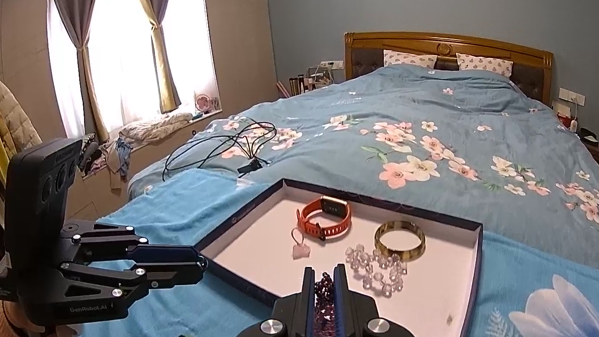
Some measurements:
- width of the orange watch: 3 inches
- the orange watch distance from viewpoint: 15 inches
